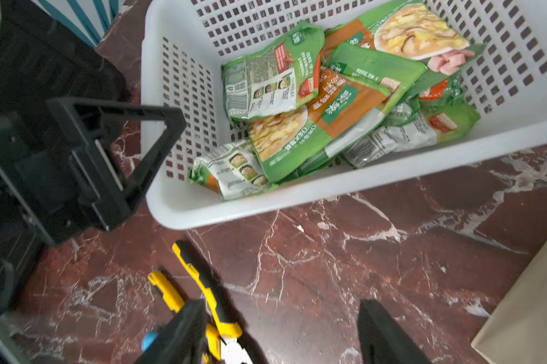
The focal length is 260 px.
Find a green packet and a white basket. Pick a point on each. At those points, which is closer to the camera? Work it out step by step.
Green packet: pixel (269, 80), depth ≈ 32.6 cm
White basket: pixel (537, 88), depth ≈ 19.7 cm
Comparison: 19.7 < 32.6
Closer: white basket
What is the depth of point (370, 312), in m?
0.087
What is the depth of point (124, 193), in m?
0.143
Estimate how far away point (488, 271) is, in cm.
24.1
